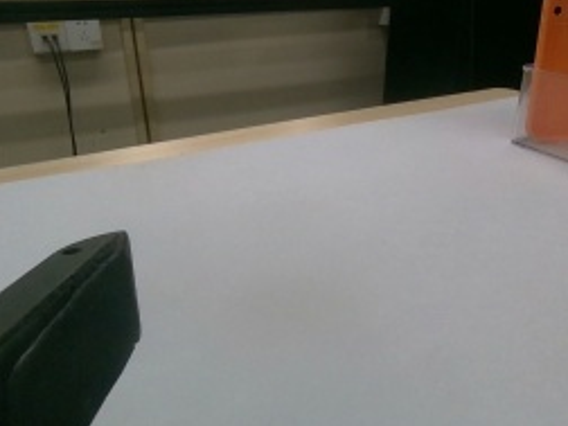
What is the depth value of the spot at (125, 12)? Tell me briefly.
About 133 cm from the camera.
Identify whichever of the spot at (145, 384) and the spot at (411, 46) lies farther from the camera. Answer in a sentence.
The more distant is the spot at (411, 46).
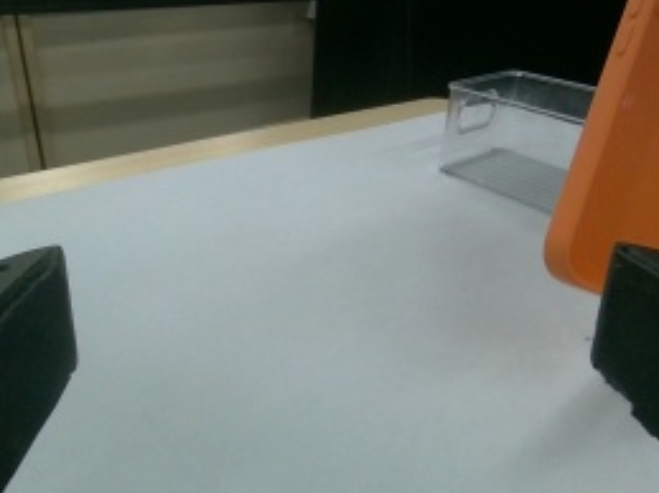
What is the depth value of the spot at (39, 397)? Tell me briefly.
About 8 cm from the camera.
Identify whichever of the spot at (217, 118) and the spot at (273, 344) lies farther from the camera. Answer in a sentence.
The more distant is the spot at (217, 118).
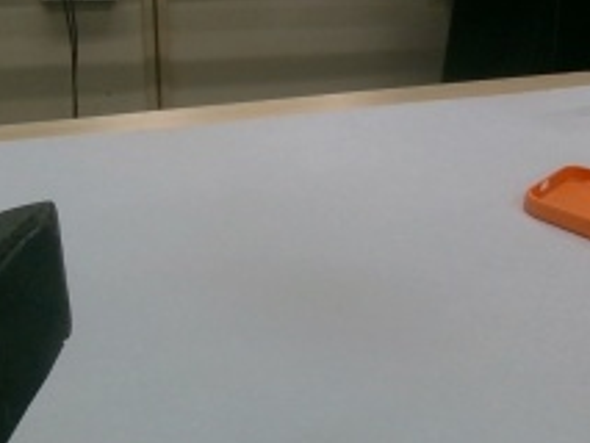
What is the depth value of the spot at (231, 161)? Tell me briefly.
About 40 cm from the camera.
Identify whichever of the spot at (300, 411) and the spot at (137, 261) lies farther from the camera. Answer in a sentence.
The more distant is the spot at (137, 261).
